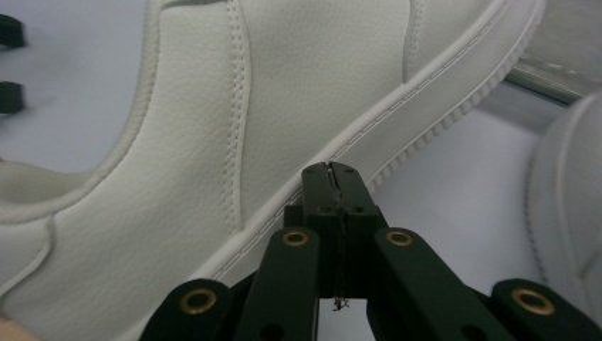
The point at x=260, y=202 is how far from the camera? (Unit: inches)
4.9 in
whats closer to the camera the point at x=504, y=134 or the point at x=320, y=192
the point at x=320, y=192
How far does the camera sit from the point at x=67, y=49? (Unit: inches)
10.6 in
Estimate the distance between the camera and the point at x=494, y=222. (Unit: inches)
7.1 in
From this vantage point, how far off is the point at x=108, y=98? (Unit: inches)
9.4 in
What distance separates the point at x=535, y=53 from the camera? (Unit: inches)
9.7 in
